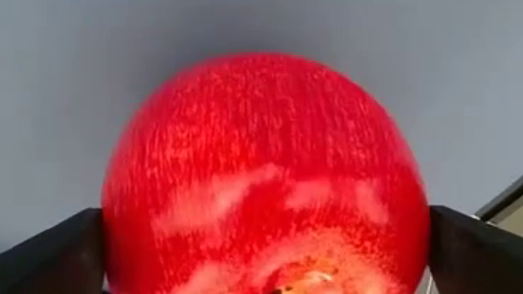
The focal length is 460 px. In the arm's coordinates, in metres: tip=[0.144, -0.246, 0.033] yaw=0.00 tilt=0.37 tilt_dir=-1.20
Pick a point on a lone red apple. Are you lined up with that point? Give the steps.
Lone red apple: pixel (267, 218)
Going straight down, the gripper lands at: (261, 229)
Gap right in the picture: about -0.004 m
Gap up in the picture: about 0.025 m
Picture right, in the arm's axes = (cos(yaw), sin(yaw)) = (cos(0.00), sin(0.00)) = (1.000, 0.000)
Picture up, in the arm's axes = (-sin(yaw), cos(yaw)) = (0.000, 1.000)
Move = gap right * picture right + gap up * picture up = -0.004 * (1.000, 0.000) + 0.025 * (0.000, 1.000) = (-0.004, 0.025) m
Target = tip + move = (0.144, -0.246) + (-0.004, 0.025) = (0.140, -0.221) m
Length of the move = sqrt((-0.004)^2 + 0.025^2) = 0.025 m
Lined up (within 0.02 m)? 0.025 >= 0.02, so no
